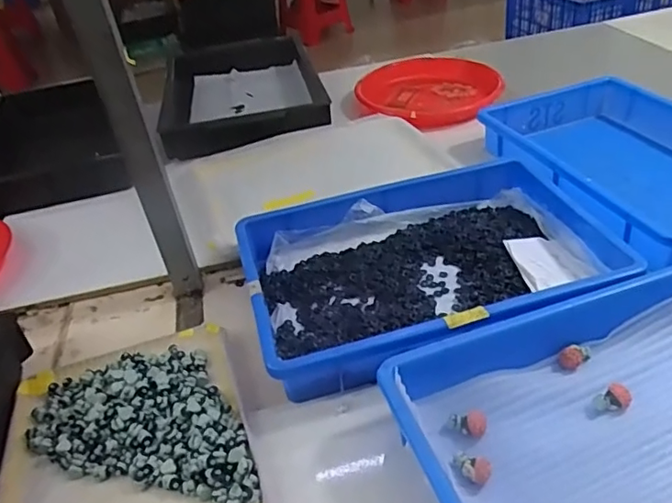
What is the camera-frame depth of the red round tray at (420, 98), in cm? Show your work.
Edge pixels: (361, 106), (503, 78)
Actual span across the view ≈ 26.3 cm
Span in the image = √((503 - 361)² + (106 - 78)²) = 145 px
Focal length ≈ 570 px
Distance = focal length · actual span / span in the image = 570 · 26.3 / 145 = 103.4 cm
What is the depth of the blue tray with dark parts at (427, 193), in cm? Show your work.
Edge pixels: (260, 346), (640, 256)
Actual span across the view ≈ 41.5 cm
Span in the image = √((640 - 260)² + (346 - 256)²) = 391 px
Distance = focal length · actual span / span in the image = 570 · 41.5 / 391 = 60.5 cm
